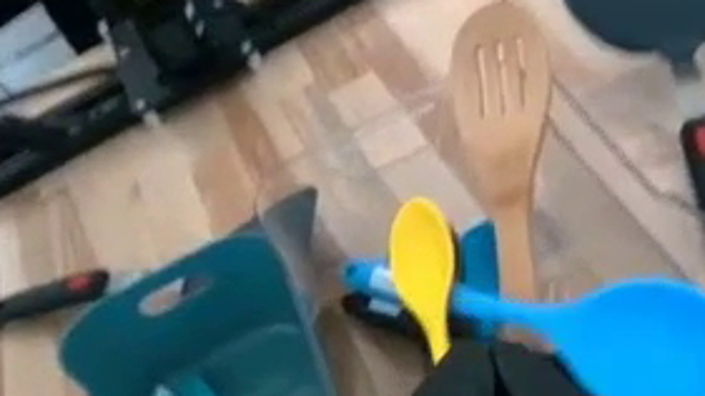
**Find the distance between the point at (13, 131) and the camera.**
0.734 metres

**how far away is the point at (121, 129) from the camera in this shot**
0.759 metres

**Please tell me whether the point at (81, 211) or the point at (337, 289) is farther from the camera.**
the point at (81, 211)

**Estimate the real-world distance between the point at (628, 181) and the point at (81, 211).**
0.446 metres

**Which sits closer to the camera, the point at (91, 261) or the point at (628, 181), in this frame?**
the point at (628, 181)

